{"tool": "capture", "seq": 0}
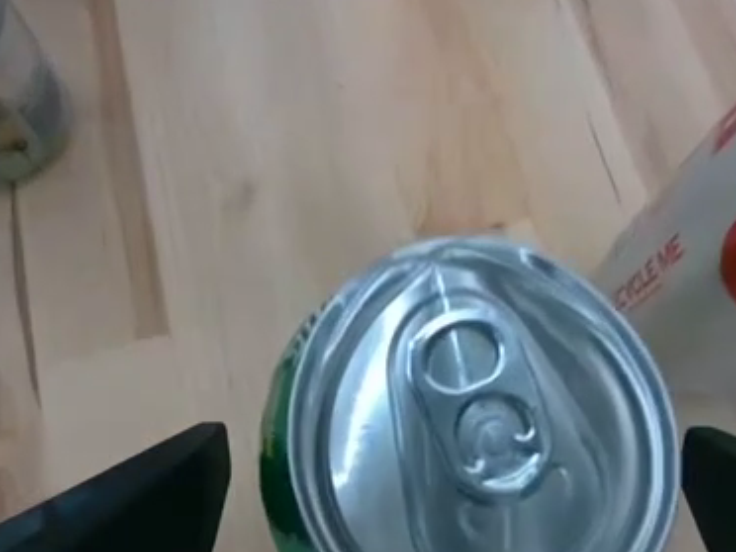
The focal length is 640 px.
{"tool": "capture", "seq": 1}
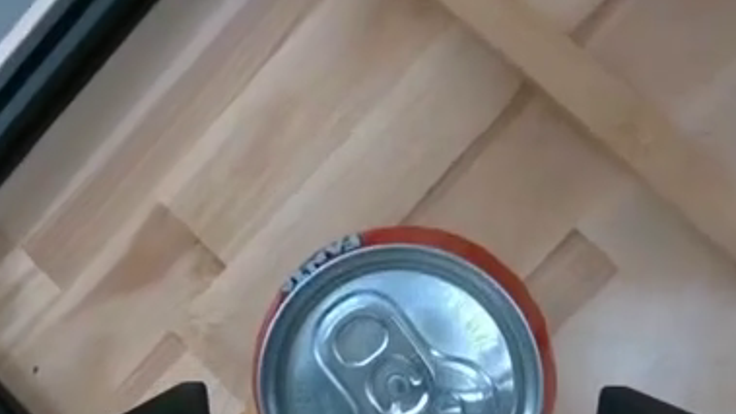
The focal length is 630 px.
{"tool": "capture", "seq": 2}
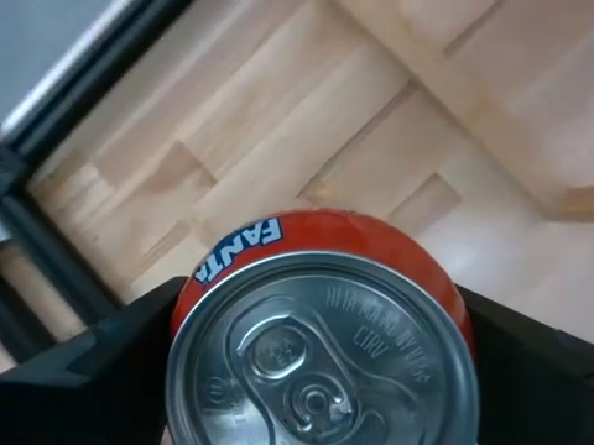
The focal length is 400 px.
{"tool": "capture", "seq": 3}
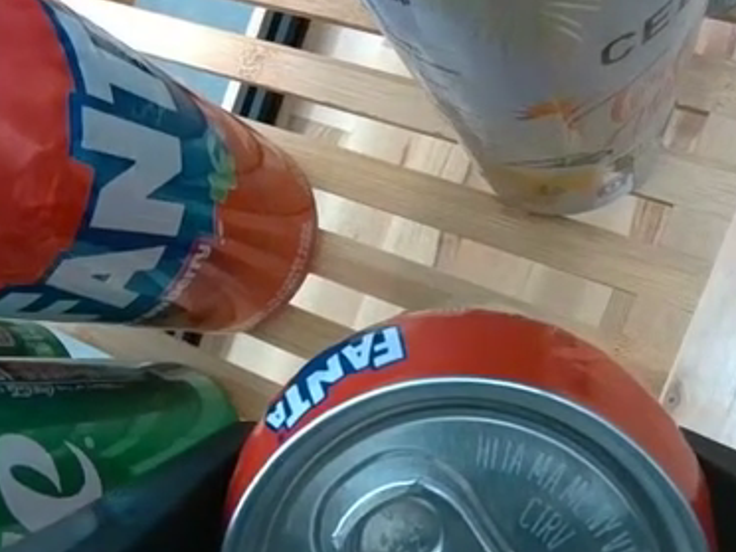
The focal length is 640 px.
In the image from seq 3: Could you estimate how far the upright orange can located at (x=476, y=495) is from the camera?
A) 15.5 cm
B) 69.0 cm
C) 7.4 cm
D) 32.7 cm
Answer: C
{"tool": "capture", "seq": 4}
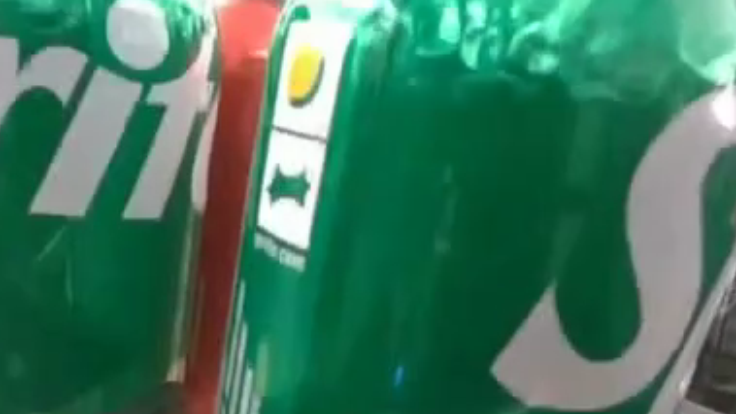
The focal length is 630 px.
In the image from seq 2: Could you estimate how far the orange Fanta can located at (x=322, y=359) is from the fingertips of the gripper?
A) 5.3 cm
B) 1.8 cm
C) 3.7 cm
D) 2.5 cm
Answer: C
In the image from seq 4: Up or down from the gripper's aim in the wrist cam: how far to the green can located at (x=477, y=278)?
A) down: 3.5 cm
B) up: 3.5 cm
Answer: B
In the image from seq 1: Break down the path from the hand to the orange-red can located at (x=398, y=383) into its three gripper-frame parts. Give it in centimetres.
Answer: left: 0.0 cm, up: 0.0 cm, forward: 0.9 cm
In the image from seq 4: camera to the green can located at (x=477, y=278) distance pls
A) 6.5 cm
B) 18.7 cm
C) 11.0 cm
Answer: A
